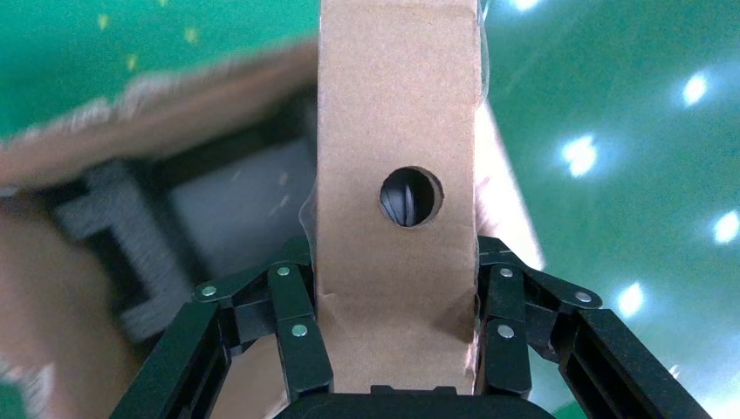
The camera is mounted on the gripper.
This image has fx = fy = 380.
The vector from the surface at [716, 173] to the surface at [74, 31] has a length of 104.2 cm.
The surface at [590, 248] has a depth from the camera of 65.4 cm.
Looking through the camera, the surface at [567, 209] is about 63.6 cm away.
